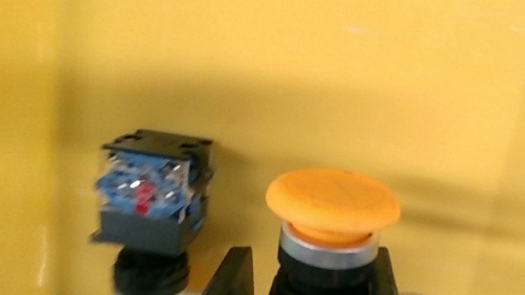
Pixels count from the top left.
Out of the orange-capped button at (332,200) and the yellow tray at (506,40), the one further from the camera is the yellow tray.
